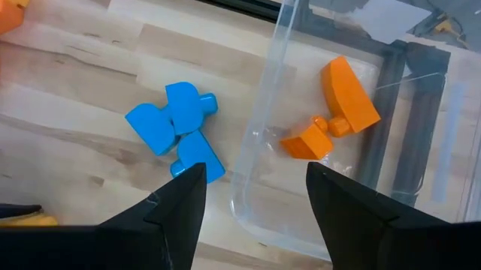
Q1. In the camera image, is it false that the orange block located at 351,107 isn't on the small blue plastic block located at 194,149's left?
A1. No.

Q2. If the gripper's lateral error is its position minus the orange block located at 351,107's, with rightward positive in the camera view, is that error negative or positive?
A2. Negative.

